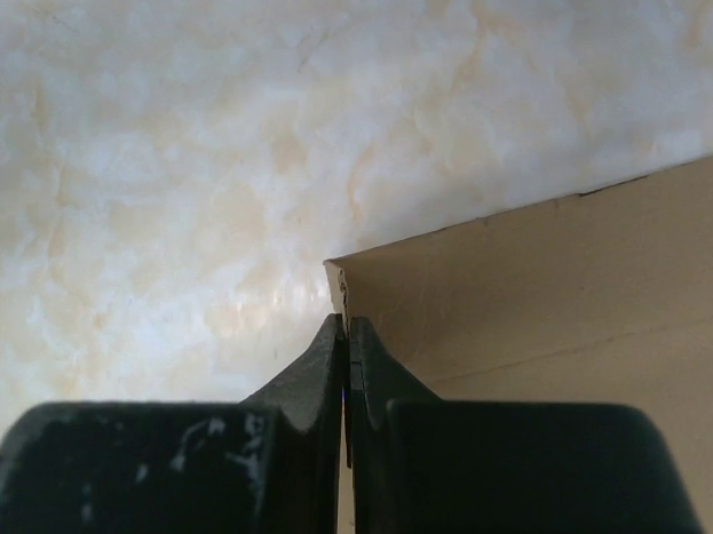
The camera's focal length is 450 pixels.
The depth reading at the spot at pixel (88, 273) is 19.5 centimeters.
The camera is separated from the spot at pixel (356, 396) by 8.5 centimeters.
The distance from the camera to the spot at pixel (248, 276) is 18.8 centimeters.
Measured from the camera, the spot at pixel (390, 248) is 18.1 centimeters away.
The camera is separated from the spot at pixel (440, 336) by 18.0 centimeters.
